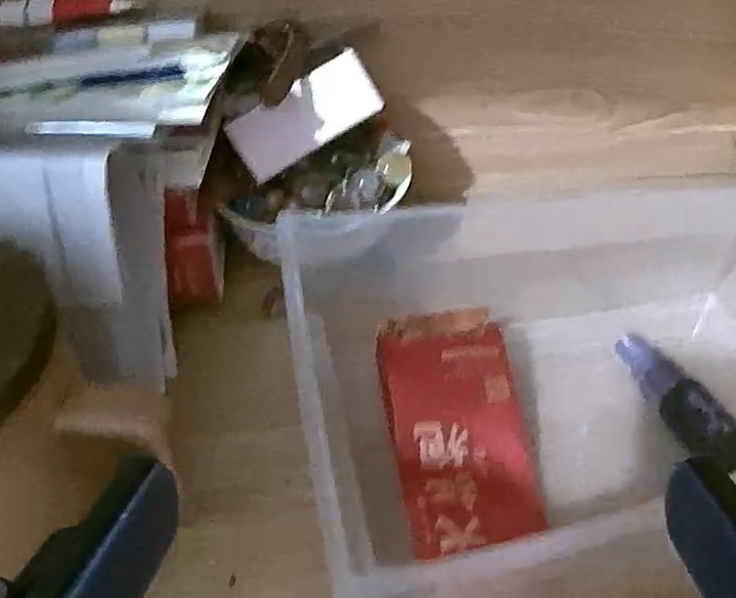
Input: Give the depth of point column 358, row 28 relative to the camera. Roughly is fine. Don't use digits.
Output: thirty-four centimetres
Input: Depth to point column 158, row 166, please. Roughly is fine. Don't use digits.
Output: twenty-six centimetres
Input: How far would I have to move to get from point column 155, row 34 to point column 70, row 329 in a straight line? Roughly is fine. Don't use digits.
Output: fifteen centimetres
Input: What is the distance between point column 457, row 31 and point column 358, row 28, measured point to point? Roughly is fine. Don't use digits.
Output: six centimetres
